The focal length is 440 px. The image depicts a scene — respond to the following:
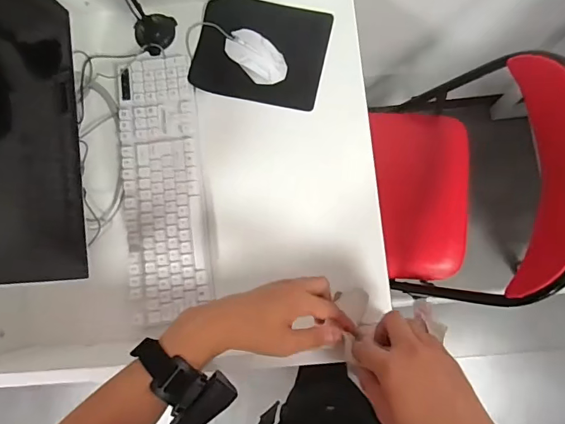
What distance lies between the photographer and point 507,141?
1.341m

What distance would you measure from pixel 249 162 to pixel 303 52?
0.660ft

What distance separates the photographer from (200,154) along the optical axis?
706 millimetres

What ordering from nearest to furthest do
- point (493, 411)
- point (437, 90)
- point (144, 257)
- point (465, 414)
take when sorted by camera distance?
point (465, 414) → point (144, 257) → point (437, 90) → point (493, 411)

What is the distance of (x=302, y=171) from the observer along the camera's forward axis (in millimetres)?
711

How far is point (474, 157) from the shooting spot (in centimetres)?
142.0

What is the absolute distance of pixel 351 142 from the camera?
698 mm

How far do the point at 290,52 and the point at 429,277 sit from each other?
0.593m

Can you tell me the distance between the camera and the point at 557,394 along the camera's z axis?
54.01 inches

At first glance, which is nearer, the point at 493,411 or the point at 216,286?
the point at 216,286

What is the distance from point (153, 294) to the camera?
0.663 m

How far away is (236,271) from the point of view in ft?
2.308

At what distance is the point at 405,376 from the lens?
1.217 ft

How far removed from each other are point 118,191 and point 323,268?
0.357m

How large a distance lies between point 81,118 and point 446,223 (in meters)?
0.776

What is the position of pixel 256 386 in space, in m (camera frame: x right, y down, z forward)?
(-0.076, 0.510, 1.308)

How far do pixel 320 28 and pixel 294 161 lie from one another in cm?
22.1

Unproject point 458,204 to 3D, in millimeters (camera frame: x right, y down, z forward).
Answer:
(401, -19, 992)

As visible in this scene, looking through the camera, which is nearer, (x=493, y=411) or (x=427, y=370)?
(x=427, y=370)

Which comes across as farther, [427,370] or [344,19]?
[344,19]

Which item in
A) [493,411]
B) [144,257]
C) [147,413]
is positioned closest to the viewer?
[147,413]

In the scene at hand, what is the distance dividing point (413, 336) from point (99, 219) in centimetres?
52.2

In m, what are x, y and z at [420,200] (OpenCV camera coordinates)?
(0.314, -0.027, 0.992)
